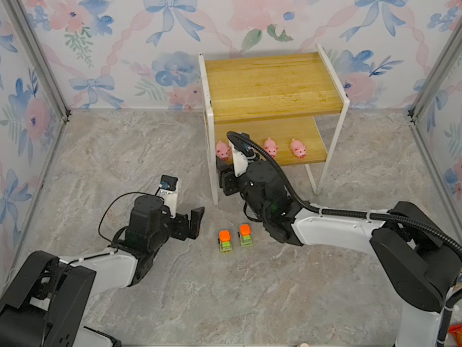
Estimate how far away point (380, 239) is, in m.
0.502
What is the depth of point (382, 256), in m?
0.510
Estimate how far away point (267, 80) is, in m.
0.830
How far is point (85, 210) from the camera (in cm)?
100.0
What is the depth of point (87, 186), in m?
1.047
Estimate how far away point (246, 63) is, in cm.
86.1
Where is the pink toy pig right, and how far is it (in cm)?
(298, 148), 89.4 cm
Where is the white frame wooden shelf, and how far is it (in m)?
(296, 103), 0.782 m
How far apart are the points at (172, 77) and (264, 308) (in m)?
0.716
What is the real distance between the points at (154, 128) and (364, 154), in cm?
65.4
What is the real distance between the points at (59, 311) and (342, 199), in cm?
78.4
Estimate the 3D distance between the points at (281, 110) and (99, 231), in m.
0.443
